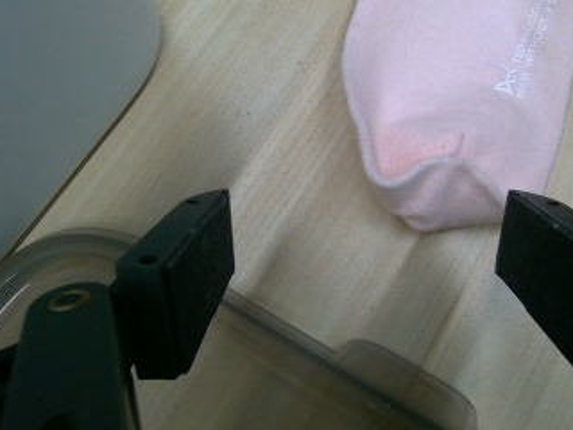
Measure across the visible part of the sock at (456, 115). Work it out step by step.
Physical span ≈ 7.5 cm
Endpoints: (351, 115), (564, 115)
Span in the image = 564 - 351 = 213 px
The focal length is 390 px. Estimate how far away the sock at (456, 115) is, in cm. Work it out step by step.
Distance from the camera = focal length * physical span / span in the image = 390 * 7.5 / 213 = 13.7 cm
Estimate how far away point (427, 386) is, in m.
0.113
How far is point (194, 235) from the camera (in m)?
0.071
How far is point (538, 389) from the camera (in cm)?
11.5
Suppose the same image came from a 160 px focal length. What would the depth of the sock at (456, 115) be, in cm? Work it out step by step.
Distance from the camera = focal length * physical span / span in the image = 160 * 7.5 / 213 = 5.6 cm
